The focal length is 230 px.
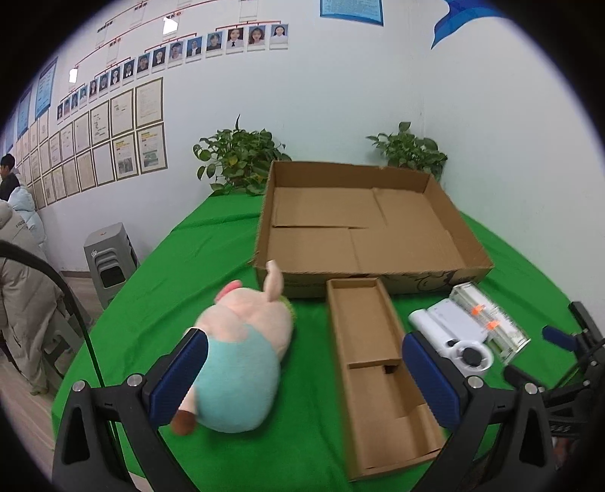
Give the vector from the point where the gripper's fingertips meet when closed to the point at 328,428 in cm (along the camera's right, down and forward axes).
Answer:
(2.3, 12.8, 5.6)

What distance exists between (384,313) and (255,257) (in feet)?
0.612

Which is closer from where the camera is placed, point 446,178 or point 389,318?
point 389,318

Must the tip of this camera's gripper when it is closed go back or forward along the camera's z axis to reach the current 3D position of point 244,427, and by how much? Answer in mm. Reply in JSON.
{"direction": "forward", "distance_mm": 28}

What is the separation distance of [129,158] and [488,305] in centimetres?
182.1

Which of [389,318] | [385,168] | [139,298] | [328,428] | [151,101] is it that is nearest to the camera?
[328,428]

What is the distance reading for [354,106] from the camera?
104.5cm

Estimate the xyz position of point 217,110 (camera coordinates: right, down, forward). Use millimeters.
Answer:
(-481, -839, 1019)

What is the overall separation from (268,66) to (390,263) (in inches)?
48.27

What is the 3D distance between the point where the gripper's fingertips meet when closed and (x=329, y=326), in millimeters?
165

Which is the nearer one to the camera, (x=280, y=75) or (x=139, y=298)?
(x=139, y=298)

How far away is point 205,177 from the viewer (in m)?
1.215

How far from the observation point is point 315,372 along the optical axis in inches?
9.75

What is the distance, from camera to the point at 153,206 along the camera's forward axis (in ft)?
4.197

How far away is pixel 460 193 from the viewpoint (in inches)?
34.73

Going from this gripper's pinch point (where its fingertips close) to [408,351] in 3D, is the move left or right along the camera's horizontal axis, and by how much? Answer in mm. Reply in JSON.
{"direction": "right", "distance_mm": 51}

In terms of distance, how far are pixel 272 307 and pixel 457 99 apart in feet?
3.976

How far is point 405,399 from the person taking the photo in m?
0.195

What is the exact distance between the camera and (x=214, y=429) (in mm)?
153

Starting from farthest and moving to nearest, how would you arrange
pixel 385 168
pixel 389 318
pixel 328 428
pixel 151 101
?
pixel 151 101 → pixel 385 168 → pixel 389 318 → pixel 328 428

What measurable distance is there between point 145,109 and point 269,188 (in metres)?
1.288

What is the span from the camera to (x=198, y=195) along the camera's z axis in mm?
1271

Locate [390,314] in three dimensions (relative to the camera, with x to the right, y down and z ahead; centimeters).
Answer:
(10.4, 6.3, 26.6)

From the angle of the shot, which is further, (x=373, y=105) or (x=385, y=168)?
(x=373, y=105)

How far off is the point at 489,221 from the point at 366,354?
2.899ft

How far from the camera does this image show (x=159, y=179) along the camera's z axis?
1.194 metres

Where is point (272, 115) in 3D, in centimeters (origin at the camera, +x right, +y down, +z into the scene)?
(-17.4, -78.6, 106.1)
